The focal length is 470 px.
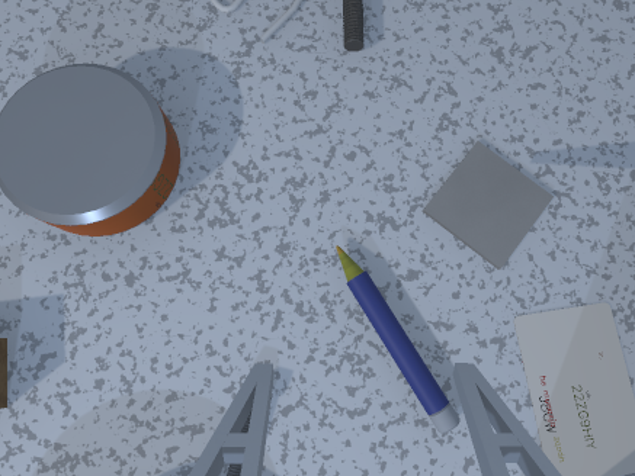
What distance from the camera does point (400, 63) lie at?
281 millimetres

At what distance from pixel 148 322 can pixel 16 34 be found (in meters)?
0.189

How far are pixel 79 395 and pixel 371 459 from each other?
0.151 m

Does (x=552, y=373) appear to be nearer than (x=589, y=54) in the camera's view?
Yes

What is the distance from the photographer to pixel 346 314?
252 millimetres

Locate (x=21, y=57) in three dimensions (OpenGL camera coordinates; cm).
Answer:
(-17.2, 10.5, -28.0)

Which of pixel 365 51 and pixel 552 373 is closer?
pixel 552 373

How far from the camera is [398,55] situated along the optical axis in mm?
282

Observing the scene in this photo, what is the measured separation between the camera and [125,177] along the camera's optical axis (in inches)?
9.02

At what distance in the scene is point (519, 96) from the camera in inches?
10.94

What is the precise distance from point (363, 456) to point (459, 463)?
0.049 metres

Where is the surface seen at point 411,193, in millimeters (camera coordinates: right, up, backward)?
(53, 25, -265)

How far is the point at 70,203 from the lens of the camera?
22.6cm

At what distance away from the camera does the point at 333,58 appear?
0.282 meters

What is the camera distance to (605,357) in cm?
24.7

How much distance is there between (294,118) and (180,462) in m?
0.192
